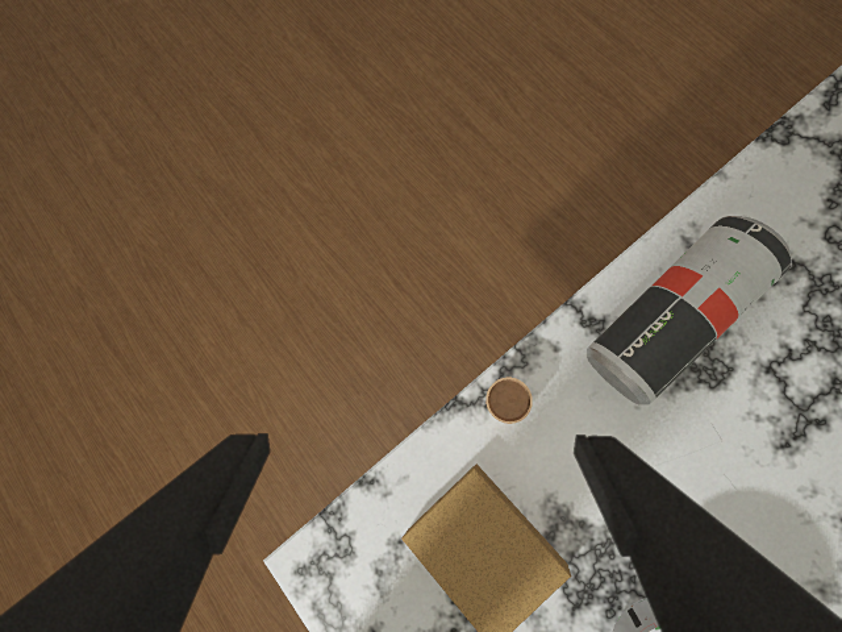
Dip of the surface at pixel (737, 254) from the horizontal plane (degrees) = 11
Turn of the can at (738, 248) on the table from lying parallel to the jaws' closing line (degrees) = 44
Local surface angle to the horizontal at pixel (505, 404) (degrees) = 0
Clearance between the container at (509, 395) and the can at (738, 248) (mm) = 46
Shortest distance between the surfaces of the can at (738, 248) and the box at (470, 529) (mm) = 110
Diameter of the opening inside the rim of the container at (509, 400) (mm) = 29
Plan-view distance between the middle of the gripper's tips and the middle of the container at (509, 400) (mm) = 20
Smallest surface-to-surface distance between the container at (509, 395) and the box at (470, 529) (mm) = 38
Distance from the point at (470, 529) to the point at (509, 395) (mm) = 97
